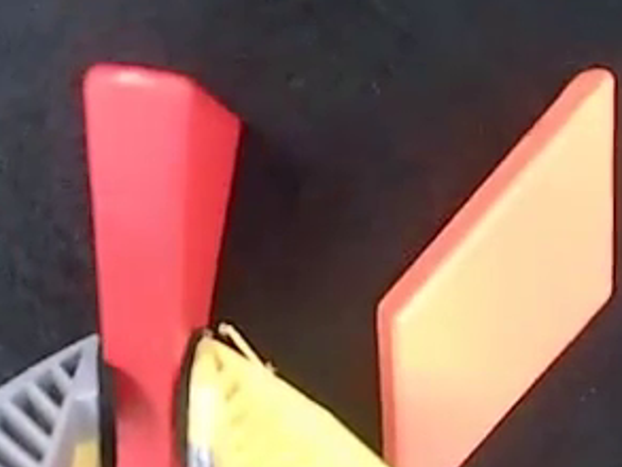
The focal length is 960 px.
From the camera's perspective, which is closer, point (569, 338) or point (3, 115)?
point (3, 115)

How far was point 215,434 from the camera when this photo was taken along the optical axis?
0.111 metres

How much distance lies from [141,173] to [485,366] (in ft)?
0.212

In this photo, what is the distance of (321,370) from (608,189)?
0.049 m

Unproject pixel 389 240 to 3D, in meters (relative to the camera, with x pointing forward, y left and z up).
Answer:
(0.146, -0.011, -0.001)

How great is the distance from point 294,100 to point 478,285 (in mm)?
37

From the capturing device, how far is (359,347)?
15.0 cm

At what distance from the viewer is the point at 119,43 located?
12.9 cm

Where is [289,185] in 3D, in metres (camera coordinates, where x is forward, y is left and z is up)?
(0.141, 0.003, 0.007)

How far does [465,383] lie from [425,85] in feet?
0.144

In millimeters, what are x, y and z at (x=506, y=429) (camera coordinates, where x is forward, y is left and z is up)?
(155, -30, -30)

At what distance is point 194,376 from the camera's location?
12.1 centimetres

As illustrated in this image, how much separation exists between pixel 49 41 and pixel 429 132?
5.6 centimetres

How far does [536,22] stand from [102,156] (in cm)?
6.7

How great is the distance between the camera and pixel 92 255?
13.5 centimetres

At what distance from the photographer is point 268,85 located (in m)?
0.136

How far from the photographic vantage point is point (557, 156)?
141 mm

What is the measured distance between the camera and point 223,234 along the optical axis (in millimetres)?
140

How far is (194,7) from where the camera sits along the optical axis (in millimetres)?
131

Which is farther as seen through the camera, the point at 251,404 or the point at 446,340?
the point at 446,340

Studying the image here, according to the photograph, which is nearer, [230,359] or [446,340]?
[230,359]
